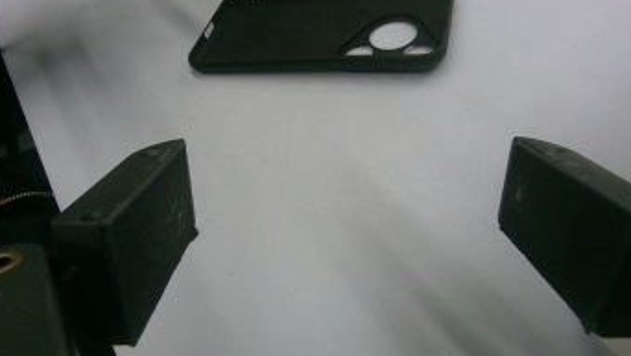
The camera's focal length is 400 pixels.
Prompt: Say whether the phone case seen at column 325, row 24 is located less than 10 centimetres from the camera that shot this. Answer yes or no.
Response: no

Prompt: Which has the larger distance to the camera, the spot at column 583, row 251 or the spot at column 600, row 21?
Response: the spot at column 600, row 21

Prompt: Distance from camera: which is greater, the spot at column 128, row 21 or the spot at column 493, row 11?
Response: the spot at column 128, row 21

